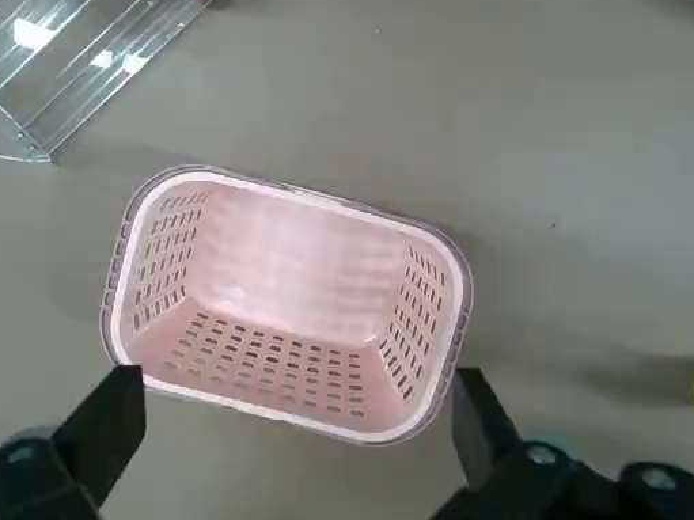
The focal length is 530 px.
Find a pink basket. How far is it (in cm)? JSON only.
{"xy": [298, 306], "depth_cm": 61.3}
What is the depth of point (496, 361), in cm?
62.9
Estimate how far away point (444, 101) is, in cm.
59.8
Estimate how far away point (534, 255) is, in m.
0.62
